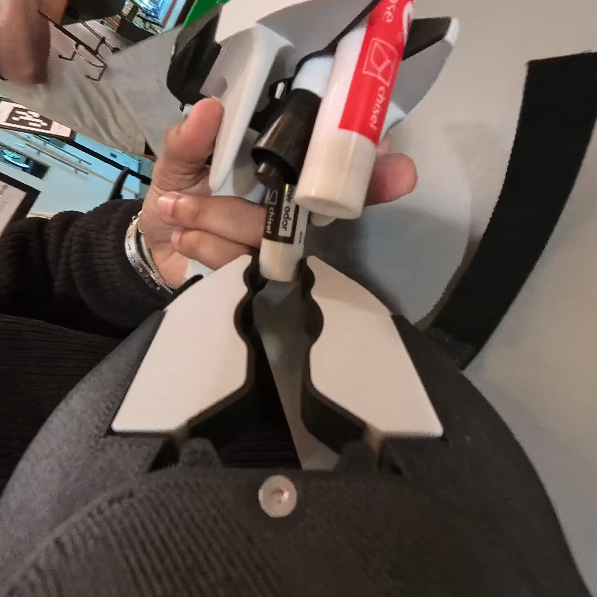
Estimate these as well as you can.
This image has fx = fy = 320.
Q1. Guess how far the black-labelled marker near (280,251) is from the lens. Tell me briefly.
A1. 12.2 centimetres from the camera.

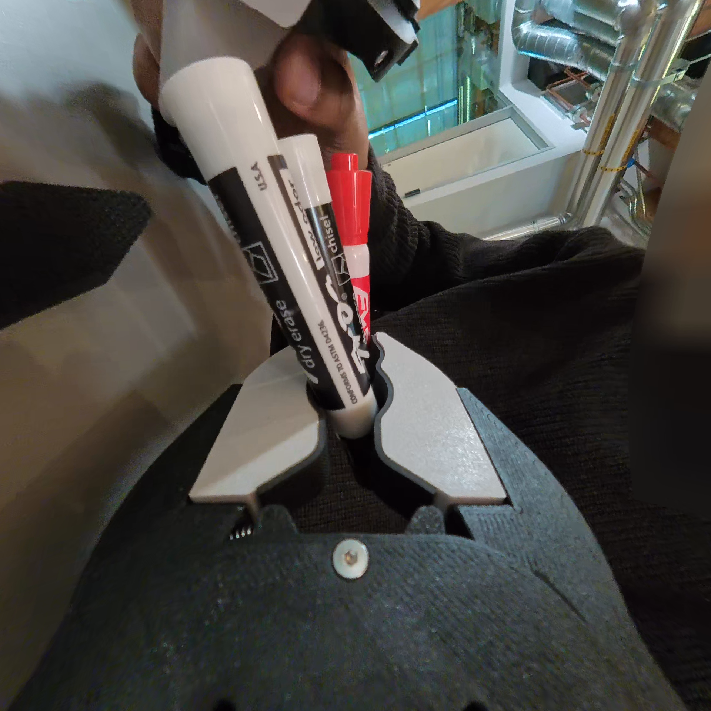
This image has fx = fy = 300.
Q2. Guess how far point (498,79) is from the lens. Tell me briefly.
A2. 346.6 centimetres from the camera.

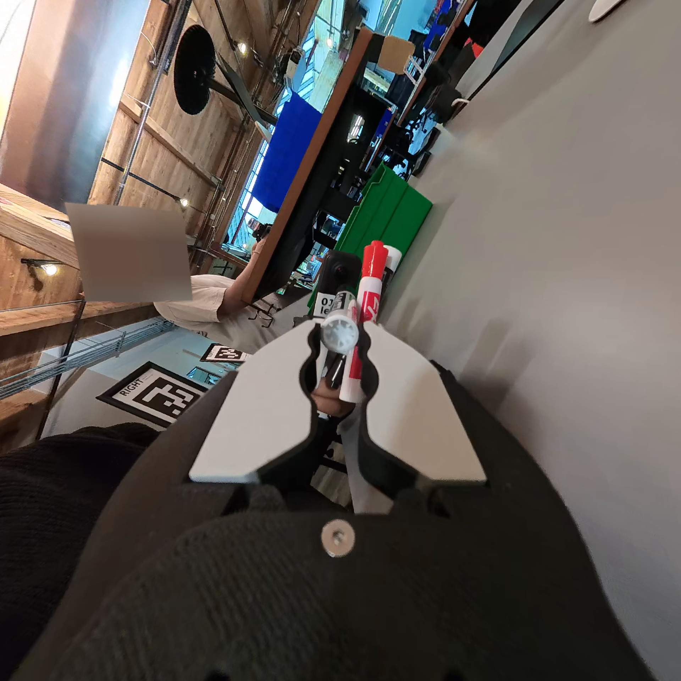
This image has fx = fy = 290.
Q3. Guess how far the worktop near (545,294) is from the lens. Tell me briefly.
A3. 16.7 centimetres from the camera.

